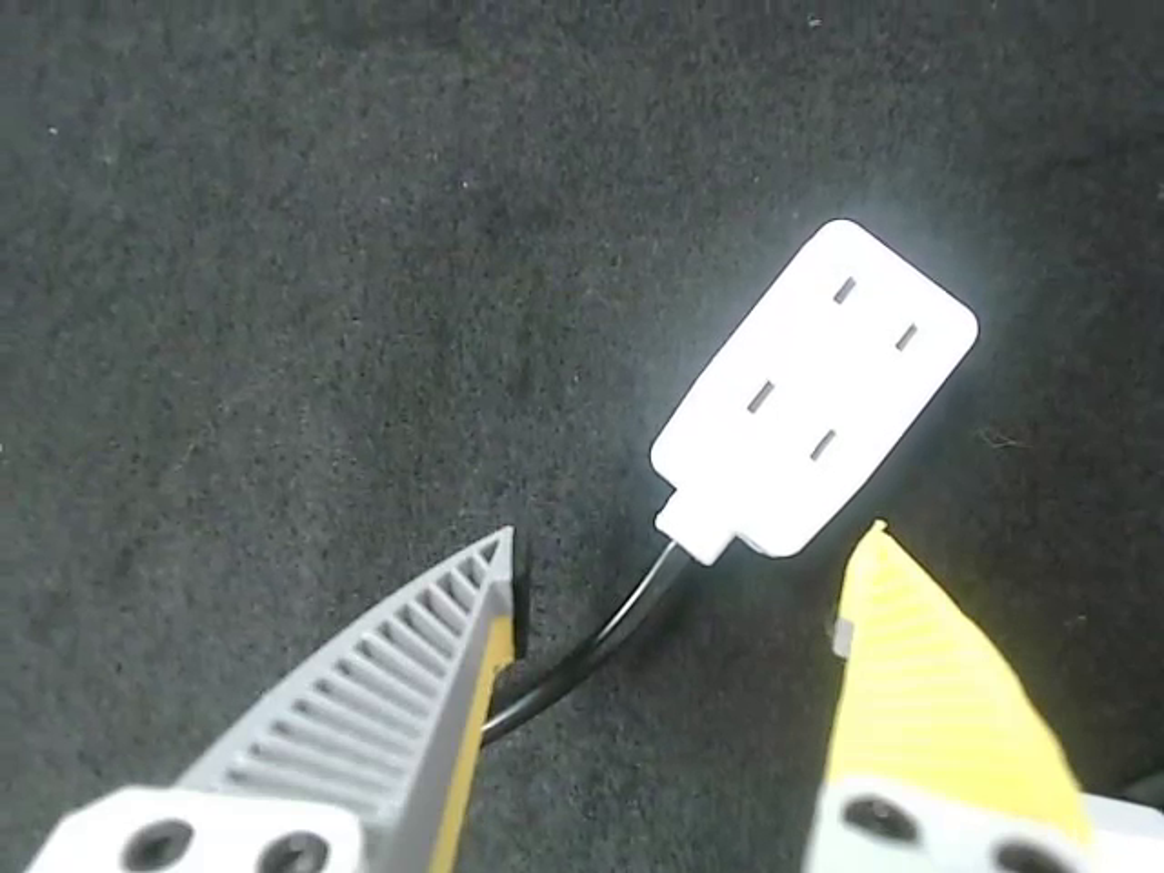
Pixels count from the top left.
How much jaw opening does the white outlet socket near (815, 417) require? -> The white outlet socket near (815, 417): about 3.0 centimeters.
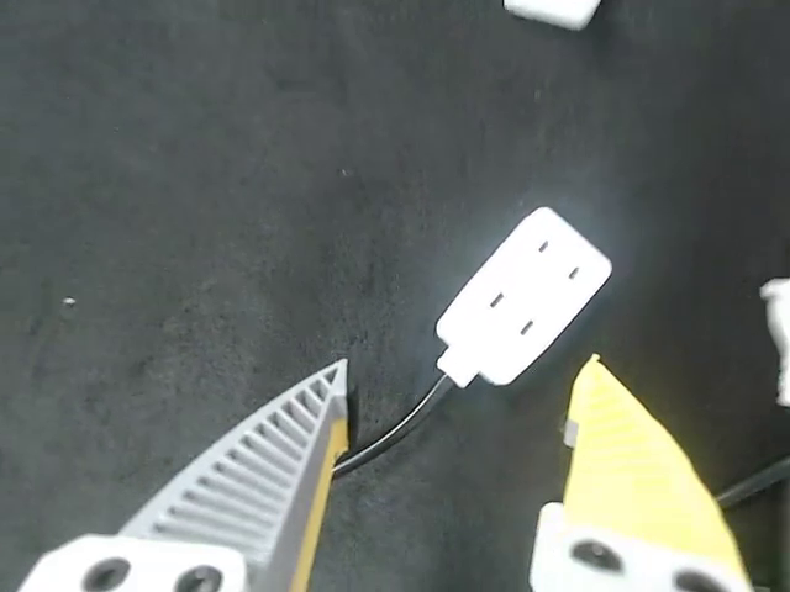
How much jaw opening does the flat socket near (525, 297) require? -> The flat socket near (525, 297): about 3.0 centimeters.
